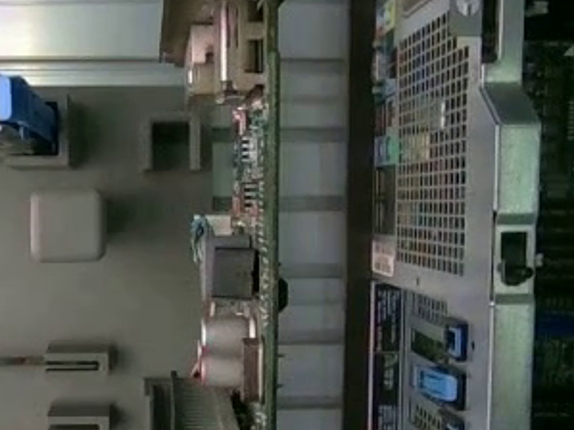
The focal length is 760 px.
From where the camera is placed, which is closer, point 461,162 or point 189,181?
point 461,162

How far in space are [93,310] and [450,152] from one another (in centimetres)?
21.7

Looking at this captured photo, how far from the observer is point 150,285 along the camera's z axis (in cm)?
43.3

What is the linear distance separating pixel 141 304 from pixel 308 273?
0.328ft

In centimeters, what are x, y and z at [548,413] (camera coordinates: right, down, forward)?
(15.1, 11.7, 46.0)

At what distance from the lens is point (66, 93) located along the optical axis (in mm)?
386

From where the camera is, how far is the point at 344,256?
1.464 feet

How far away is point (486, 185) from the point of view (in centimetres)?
30.0

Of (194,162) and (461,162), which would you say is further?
(194,162)

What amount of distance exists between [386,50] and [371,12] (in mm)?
31

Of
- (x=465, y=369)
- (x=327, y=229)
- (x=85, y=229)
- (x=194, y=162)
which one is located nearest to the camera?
(x=85, y=229)

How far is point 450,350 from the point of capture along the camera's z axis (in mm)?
324

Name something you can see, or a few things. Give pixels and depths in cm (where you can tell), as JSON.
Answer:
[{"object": "open computer case", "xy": [440, 148], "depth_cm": 34.7}, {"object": "gpu", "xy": [244, 283]}]

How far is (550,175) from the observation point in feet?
1.496

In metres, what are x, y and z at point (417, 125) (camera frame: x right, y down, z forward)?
(0.060, -0.041, 0.375)

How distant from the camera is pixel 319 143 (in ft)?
1.482

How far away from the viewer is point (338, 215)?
0.454 m

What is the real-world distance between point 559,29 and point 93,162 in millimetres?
270
